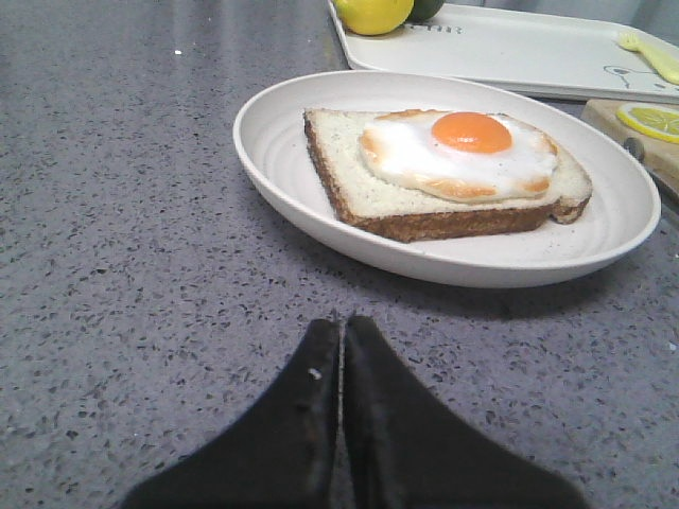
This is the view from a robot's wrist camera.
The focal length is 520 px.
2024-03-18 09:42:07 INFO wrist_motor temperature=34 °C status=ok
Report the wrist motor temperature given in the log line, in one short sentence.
The wrist motor temperature is 34 °C.
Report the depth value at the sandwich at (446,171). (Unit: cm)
22.8 centimetres from the camera.
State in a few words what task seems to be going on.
Preparing or serving food
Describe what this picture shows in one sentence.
A slice of bread topped with a fried egg sits on a white plate on a dark speckled surface, with a white tray, a yellow fruit and a lemon slice on a board partly visible behind it.
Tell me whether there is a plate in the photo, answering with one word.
Yes
